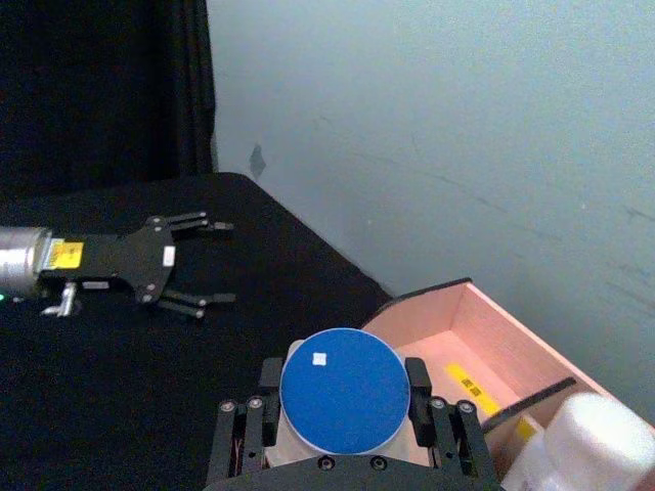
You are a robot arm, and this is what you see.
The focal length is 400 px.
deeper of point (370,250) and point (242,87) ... point (242,87)
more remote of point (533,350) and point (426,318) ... point (426,318)
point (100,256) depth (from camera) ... 12.8 inches
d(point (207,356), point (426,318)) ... 9.2 inches
